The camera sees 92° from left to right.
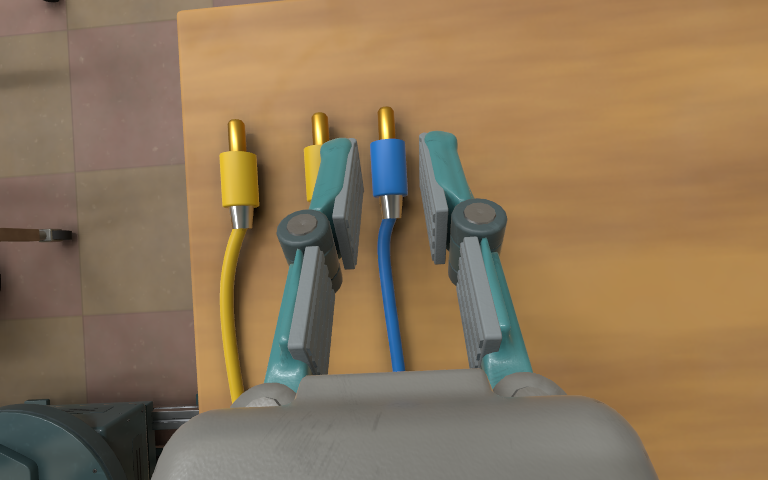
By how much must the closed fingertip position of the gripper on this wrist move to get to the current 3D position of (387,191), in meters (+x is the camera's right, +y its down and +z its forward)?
(-0.001, -0.001, 0.027)

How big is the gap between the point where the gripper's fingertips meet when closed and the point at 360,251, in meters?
0.05

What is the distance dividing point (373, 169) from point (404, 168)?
0.01 meters

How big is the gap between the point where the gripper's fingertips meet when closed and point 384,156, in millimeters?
32

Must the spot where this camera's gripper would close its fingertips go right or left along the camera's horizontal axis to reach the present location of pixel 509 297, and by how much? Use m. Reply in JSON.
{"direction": "right", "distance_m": 0.028}

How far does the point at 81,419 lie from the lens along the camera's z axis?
0.78 metres

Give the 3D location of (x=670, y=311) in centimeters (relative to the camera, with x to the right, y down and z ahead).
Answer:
(13.0, 3.2, 17.0)

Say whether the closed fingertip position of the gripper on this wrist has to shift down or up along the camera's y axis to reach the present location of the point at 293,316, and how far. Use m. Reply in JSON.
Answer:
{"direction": "down", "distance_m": 0.037}

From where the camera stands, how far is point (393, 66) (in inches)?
7.00

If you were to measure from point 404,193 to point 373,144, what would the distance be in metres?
0.03

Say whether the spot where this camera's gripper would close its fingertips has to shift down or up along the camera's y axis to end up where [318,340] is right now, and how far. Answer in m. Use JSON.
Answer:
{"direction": "down", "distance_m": 0.043}

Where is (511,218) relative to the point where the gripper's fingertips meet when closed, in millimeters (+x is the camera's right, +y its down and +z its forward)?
(57, 10, 39)

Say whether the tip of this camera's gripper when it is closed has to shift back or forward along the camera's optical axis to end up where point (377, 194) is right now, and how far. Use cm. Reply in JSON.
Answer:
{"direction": "forward", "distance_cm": 2.9}

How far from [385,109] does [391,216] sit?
48 millimetres

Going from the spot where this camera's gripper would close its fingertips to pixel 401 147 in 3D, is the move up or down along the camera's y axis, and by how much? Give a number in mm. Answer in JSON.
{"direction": "up", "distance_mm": 21}

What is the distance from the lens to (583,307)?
172mm

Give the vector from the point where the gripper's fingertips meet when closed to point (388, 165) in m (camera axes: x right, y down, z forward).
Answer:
(0.000, -0.013, 0.027)

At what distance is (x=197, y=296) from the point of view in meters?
0.18

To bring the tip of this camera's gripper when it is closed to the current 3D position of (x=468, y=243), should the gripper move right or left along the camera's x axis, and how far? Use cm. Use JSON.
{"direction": "right", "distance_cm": 1.9}

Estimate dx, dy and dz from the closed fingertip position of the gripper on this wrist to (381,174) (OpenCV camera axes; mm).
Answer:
(-3, -9, 27)
